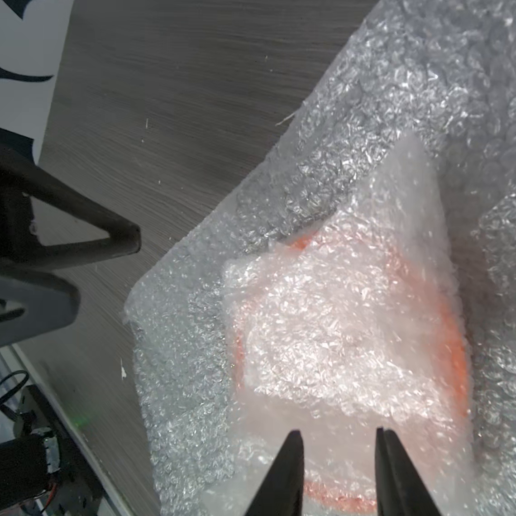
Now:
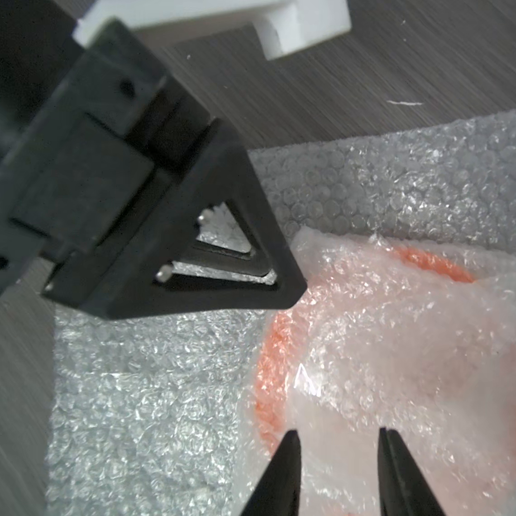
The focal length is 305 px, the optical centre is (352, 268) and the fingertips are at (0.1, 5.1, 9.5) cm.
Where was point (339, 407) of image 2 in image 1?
[285, 393]
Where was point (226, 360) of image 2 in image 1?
[229, 383]
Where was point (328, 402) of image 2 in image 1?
[277, 391]
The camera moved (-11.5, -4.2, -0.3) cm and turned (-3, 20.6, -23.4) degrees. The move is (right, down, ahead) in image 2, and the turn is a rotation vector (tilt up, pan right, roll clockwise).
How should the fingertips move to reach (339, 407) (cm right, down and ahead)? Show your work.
Match in image 1: (285, 393)
Lens distortion: small
With the camera's turn undone = (285, 393) rotated by (3, -20.6, 23.4) degrees = (107, 330)
Shift in x = 107 − 339 = -232 px
Pixels from centre = 107 − 352 = -245 px
Depth = (focal length × move right − pixels from centre × move ahead) ÷ shift = (305 × (-11.5) − (-245) × (-0.3)) ÷ (-232) = (-3507.5 − 73.5) ÷ (-232) = -3581 ÷ (-232) = 15.4 cm
Right of the camera ≈ -0.6 cm
Down from the camera ≈ 6.6 cm
Offset = (right, down, depth) − fingertips = (-0.6, 6.6, 15.4) − (0.1, 5.1, 9.5) = (-0.7, 1.5, 5.9) cm
Between the fingers? no
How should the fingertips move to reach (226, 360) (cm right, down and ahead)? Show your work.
Match in image 1: (229, 383)
Lens distortion: small
With the camera's turn undone = (229, 383) rotated by (3, -20.6, 23.4) degrees = (31, 296)
Shift in x = 31 − 226 = -195 px
Pixels from centre = 31 − 352 = -321 px
Depth = (focal length × move right − pixels from centre × move ahead) ÷ shift = (305 × (-11.5) − (-321) × (-0.3)) ÷ (-195) = (-3507.5 − 96.3) ÷ (-195) = -3603.8 ÷ (-195) = 18.5 cm
Right of the camera ≈ -7.6 cm
Down from the camera ≈ 5.2 cm
Offset = (right, down, depth) − fingertips = (-7.6, 5.2, 18.5) − (0.1, 5.1, 9.5) = (-7.7, 0.1, 9.0) cm
Between the fingers? no
